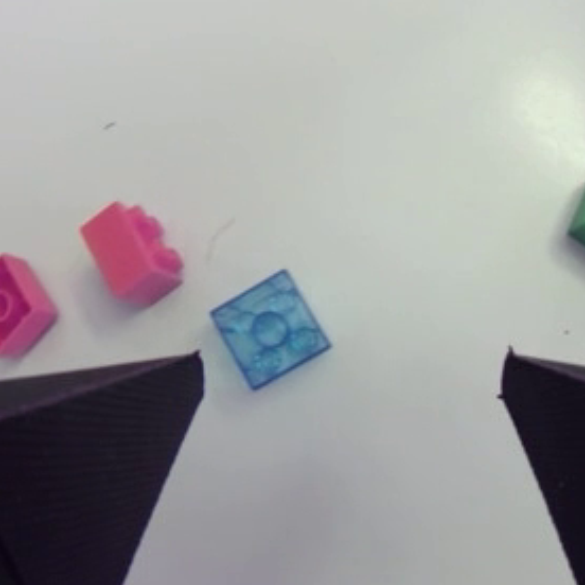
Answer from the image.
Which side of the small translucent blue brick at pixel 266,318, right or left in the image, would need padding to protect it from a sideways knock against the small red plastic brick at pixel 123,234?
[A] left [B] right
[A]

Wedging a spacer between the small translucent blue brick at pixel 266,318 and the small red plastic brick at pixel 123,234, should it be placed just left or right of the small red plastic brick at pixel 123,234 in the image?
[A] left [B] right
[B]

